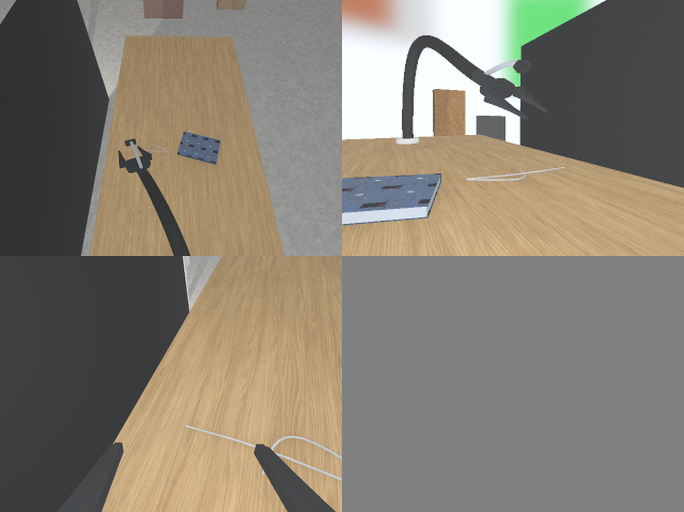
Figure out the depth difference between pixel (103, 300) and the closer pixel (1, 297)
In mm, please. No need to be exact. Answer: Approximately 212 millimeters.
Pixel (309, 440) or pixel (124, 306): which one is farther away from the camera? Answer: Pixel (124, 306).
How far from the camera would you say pixel (62, 288) is (mm)? No need to be exact. Answer: Approximately 413 millimeters.
How far back from the lens is pixel (128, 286) (mm)? No need to be exact. Answer: Approximately 619 millimeters.
